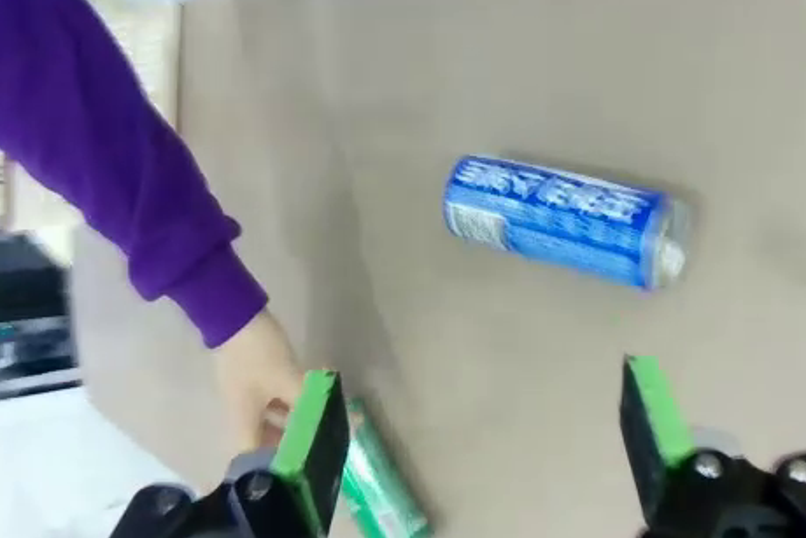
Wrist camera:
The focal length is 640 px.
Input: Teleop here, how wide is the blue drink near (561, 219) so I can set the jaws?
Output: Approximately 0.047 m.
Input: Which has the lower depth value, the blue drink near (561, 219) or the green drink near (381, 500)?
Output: The closer one is the blue drink.
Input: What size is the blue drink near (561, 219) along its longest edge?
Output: 0.137 m, roughly.
